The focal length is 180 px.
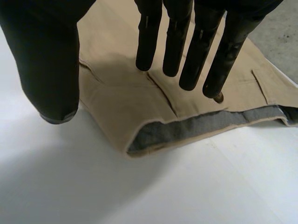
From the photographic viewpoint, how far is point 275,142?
24.5 cm

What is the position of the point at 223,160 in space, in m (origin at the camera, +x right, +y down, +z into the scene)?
(0.074, 0.048, 0.177)

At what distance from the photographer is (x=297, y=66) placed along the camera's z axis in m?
0.544

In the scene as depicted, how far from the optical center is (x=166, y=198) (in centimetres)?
12.7

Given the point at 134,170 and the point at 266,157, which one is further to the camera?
the point at 266,157

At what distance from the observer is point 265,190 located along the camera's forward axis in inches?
7.02

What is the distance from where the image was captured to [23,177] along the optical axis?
9.8cm

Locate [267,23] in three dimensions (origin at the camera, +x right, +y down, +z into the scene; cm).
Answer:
(37.5, -27.1, 56.6)

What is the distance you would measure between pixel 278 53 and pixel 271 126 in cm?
42.2

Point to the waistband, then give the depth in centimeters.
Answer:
(205, 128), 18.9 centimeters

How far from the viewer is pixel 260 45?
593mm

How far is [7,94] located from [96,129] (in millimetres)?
62

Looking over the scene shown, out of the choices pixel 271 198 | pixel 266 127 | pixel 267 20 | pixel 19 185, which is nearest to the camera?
pixel 19 185

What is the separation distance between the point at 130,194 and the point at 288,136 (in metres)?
0.273

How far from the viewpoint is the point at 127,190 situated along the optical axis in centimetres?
11.8

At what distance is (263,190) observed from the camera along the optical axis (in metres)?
0.176

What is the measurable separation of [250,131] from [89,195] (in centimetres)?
21.1

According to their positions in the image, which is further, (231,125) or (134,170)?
(231,125)
